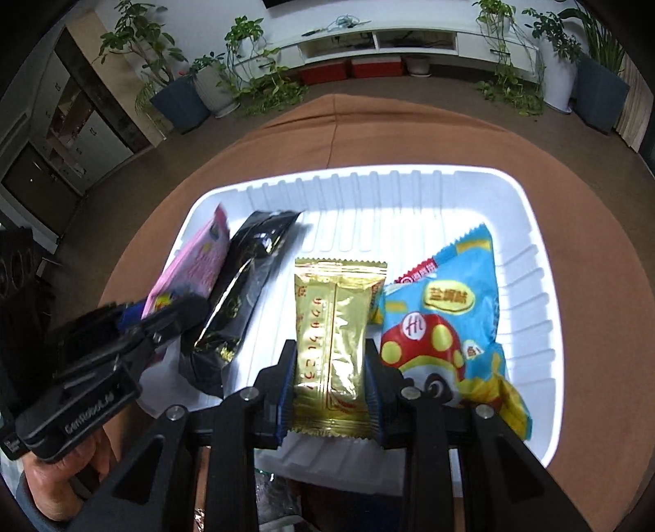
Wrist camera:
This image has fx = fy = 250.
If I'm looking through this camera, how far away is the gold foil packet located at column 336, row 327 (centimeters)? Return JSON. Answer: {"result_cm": 11.4}
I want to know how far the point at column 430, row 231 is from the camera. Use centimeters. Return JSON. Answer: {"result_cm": 16.2}
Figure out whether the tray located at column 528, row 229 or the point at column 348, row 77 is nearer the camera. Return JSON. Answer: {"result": "tray located at column 528, row 229"}
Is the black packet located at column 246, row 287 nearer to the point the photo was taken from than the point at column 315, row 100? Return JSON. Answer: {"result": true}
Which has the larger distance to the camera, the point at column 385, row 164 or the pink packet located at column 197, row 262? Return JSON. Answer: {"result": "point at column 385, row 164"}
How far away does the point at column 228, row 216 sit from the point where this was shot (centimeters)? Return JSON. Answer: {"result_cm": 21.6}
